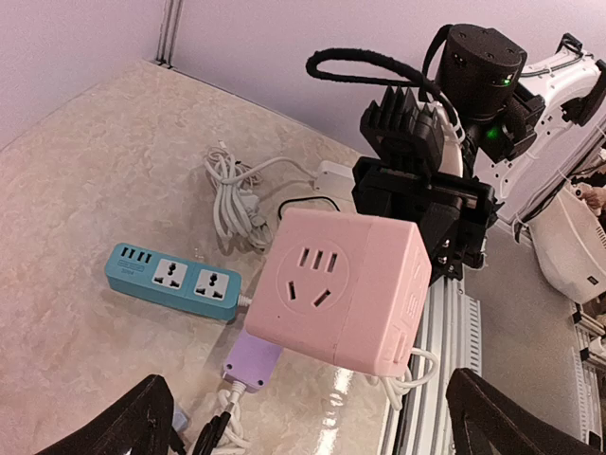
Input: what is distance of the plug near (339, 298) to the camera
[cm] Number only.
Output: 11.9
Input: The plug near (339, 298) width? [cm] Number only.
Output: 7.0
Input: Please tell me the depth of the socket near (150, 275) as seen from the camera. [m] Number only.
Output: 0.339
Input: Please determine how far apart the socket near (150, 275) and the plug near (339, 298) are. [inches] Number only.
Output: 11.3
